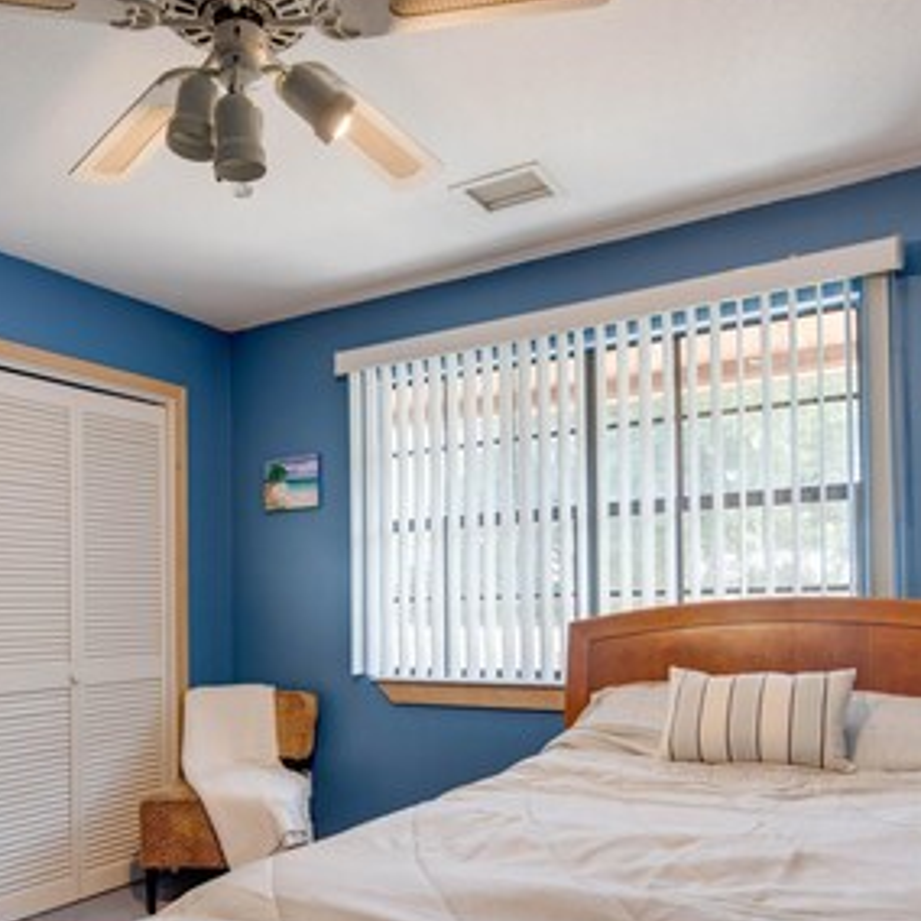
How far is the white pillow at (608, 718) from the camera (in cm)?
269.5
